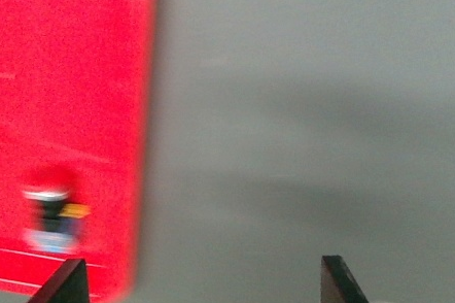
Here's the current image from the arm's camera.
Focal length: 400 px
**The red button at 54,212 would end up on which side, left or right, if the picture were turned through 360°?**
Left

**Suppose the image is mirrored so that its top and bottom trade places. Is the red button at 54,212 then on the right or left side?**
Left

